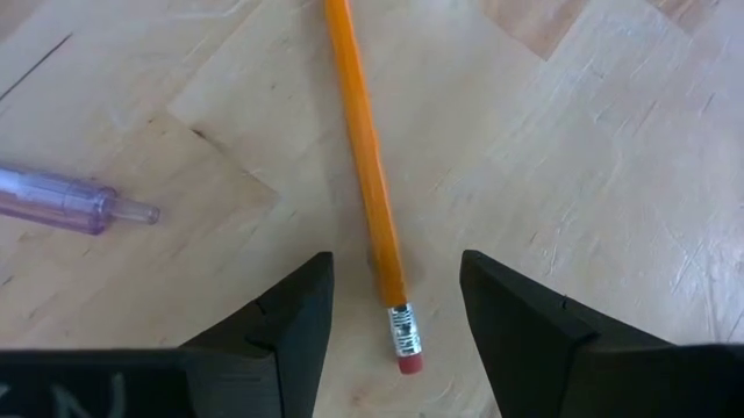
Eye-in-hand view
(1) How far does the hand have to reach forward to get level with the orange pencil? I need it in centimeters. Digits only.
Solution: 2.2
(2) Shift needed to aim at the orange pencil, excluding any forward motion? I need it in centimeters.
Solution: 1.3 left, 3.6 up
